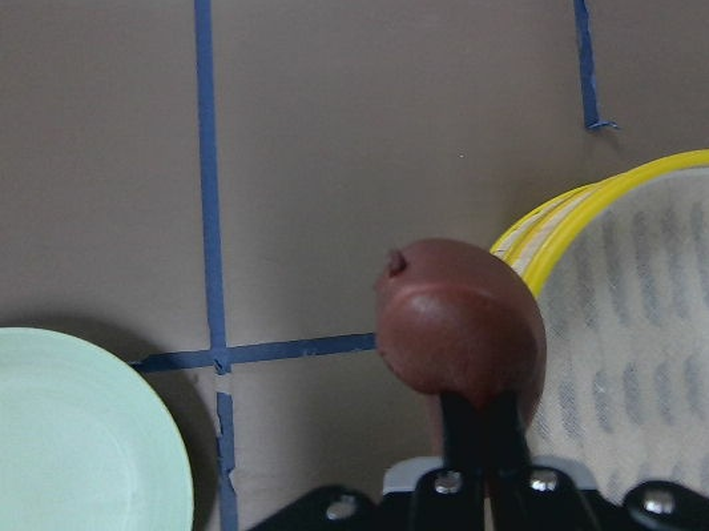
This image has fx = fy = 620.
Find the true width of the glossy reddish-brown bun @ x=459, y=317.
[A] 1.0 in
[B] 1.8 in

B

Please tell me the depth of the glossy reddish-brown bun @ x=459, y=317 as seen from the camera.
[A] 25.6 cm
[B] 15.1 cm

B

